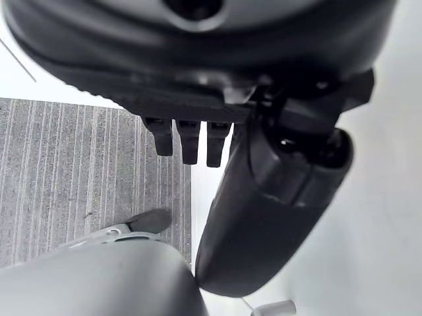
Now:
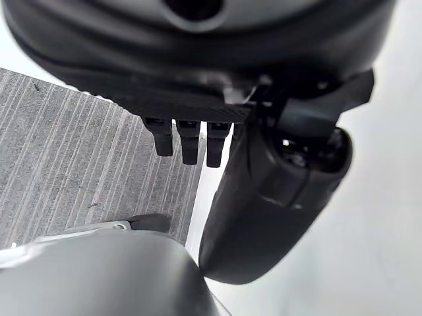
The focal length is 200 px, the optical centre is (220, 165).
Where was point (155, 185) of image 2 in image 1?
[146, 181]
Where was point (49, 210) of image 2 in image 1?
[45, 229]
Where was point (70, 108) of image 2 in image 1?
[37, 120]
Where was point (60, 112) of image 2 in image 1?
[28, 127]
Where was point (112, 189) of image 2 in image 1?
[103, 194]
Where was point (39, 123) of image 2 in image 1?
[10, 143]
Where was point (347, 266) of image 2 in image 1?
[343, 228]
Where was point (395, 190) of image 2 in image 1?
[386, 125]
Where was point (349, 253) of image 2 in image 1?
[344, 213]
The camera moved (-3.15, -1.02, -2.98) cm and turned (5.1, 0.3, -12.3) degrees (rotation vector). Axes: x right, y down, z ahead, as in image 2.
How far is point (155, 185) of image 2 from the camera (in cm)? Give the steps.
Match in image 1: (146, 181)
Lens distortion: small
With the camera's turn undone = (146, 181) rotated by (-5.1, -0.3, 12.3) degrees = (141, 183)
Parallax in x = 141 - 155 = -14 px
Pixels from centre = 141 - 220 = -79 px
Depth = (focal length × move right - pixels from centre × move ahead) / parallax = (200 × (-3.15) - (-79) × (-2.98)) / (-14) = (-630 - 235.42) / (-14) = -865.42 / (-14) = 61.8 cm
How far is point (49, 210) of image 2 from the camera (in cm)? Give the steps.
Match in image 1: (45, 229)
Lens distortion: small
With the camera's turn undone = (45, 229) rotated by (-5.1, -0.3, 12.3) degrees = (27, 209)
Parallax in x = 27 - 49 = -22 px
Pixels from centre = 27 - 220 = -193 px
Depth = (focal length × move right - pixels from centre × move ahead) / parallax = (200 × (-3.15) - (-193) × (-2.98)) / (-22) = (-630 - 575.14) / (-22) = -1205.14 / (-22) = 54.8 cm
